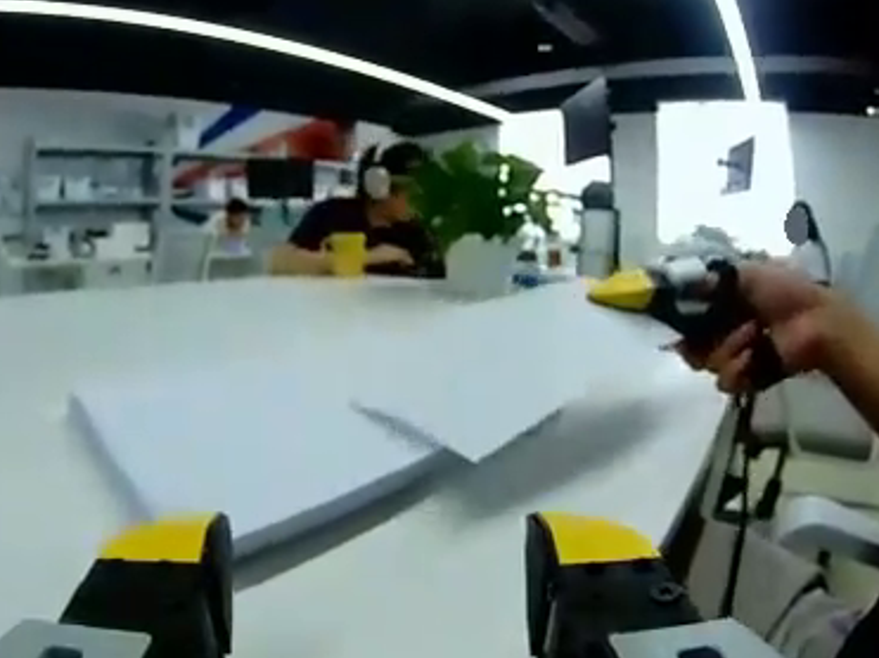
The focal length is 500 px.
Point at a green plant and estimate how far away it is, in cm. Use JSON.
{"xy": [467, 190], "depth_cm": 92.4}
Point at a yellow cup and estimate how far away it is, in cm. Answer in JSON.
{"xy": [344, 249], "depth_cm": 135.6}
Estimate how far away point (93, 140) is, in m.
4.505
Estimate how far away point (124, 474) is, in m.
0.200
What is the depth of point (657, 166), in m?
4.863
